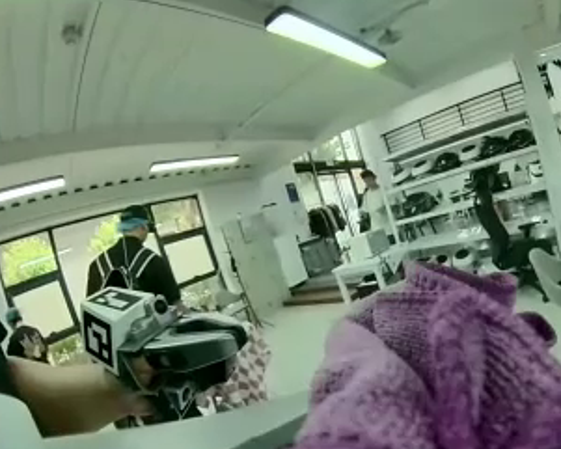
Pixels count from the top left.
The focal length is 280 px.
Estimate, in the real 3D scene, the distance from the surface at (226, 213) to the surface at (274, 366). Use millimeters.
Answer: About 3624 millimeters, straight-line.
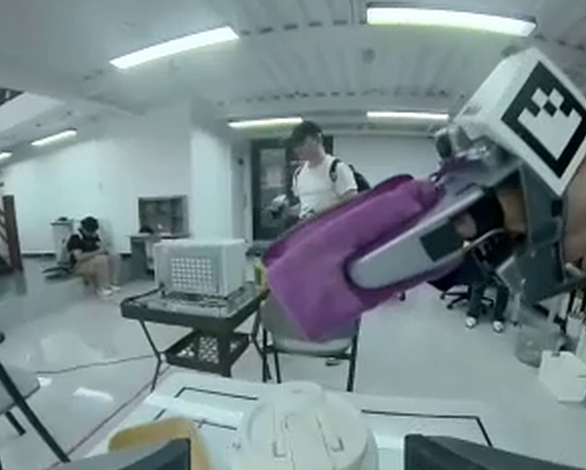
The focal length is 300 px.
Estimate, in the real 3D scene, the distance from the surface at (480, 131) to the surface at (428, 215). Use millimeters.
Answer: About 66 millimeters, straight-line.
